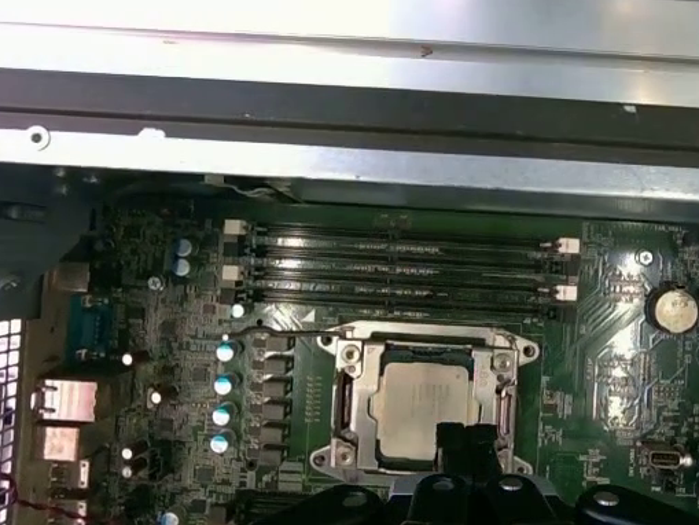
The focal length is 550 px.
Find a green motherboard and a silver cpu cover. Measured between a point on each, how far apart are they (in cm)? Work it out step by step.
Green motherboard: pixel (220, 293), depth: about 25.4 cm
Silver cpu cover: pixel (407, 375), depth: about 24.5 cm
Gap in the image plane: about 9.5 cm
Depth gap = 25.4 - 24.5 = 0.9 cm
Total distance = sqrt(gap in the image plane^2 + depth gap^2) = sqrt(9.5^2 + 0.9^2) = 9.5 cm
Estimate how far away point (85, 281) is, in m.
0.23
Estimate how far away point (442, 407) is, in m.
0.24
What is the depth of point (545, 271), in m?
0.25
